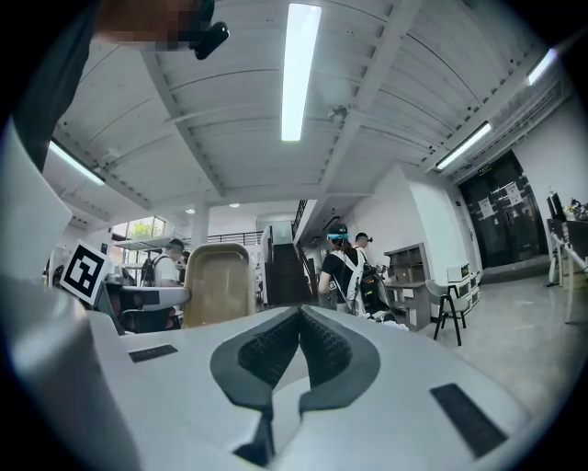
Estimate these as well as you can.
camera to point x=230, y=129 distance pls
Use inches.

56.8

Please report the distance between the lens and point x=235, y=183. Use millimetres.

2517

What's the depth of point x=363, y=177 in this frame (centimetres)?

275.3

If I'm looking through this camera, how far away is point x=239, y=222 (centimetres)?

540.9

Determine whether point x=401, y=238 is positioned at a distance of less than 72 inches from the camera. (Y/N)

N.

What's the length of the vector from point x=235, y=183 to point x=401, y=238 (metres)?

3.383

